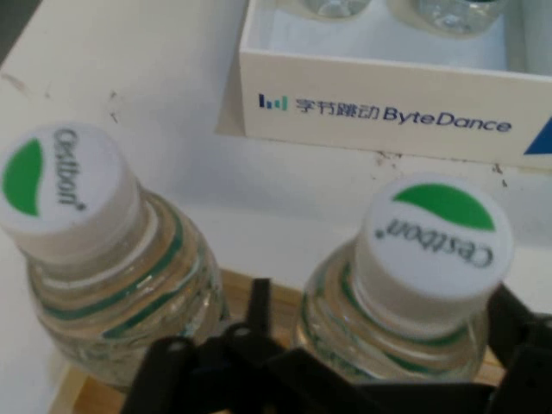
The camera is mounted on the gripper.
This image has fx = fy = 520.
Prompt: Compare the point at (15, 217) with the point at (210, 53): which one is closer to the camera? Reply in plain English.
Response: Going with the point at (15, 217).

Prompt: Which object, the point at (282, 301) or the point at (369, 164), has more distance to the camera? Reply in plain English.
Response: Looks like the point at (369, 164).

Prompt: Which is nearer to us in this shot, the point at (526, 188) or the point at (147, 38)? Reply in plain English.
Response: Should be the point at (526, 188).

